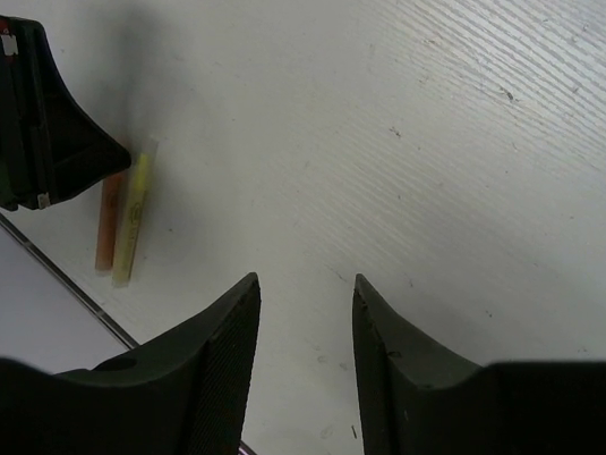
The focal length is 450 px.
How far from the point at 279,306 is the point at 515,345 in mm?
148

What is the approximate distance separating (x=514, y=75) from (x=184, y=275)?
25.1cm

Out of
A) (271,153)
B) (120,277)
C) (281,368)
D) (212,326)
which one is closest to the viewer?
(212,326)

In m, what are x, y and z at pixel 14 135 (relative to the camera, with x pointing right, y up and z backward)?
(-0.147, 0.047, -0.232)

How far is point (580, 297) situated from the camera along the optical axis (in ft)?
0.733

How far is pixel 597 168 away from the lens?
0.213 m

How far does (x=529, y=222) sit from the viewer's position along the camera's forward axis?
229mm

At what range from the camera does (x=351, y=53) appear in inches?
10.08

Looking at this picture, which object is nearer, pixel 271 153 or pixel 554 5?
pixel 554 5

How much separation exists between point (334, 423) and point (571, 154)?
21.9cm

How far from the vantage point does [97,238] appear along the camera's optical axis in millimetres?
351

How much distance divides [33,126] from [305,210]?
0.512 ft

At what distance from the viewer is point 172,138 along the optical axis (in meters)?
0.317

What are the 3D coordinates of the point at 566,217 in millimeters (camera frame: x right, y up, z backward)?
(136, 5, -221)

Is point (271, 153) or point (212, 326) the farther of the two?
point (271, 153)

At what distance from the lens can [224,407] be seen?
9.6cm

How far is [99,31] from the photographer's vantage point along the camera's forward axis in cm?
33.1

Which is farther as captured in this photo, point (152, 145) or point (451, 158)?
point (152, 145)

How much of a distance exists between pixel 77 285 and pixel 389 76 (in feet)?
0.993

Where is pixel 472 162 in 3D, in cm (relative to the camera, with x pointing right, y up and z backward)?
(9.2, 3.5, -23.7)

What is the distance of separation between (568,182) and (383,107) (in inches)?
4.16

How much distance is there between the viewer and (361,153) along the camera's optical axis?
262mm

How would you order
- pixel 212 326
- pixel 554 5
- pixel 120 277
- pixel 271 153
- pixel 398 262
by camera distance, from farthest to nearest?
pixel 120 277
pixel 271 153
pixel 398 262
pixel 554 5
pixel 212 326
